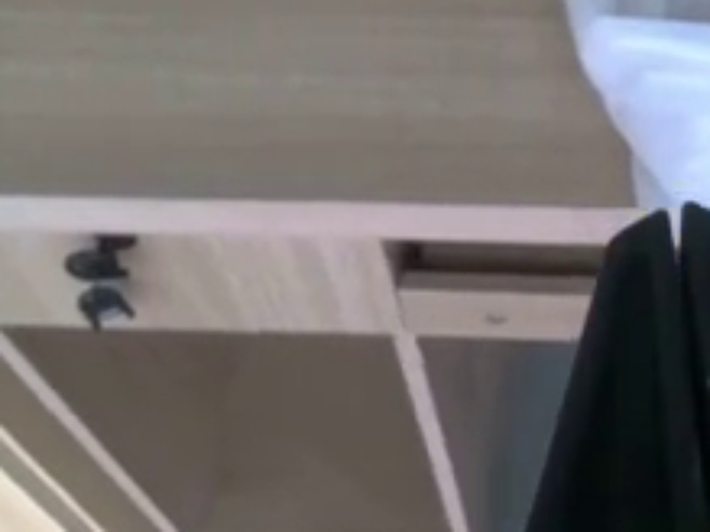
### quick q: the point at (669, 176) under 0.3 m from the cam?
Nope

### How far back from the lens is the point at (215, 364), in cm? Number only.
107.9

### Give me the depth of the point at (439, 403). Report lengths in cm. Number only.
75.1

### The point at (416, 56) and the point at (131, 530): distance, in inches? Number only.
22.9

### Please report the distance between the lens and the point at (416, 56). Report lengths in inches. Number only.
22.5

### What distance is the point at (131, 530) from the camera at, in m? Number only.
0.990

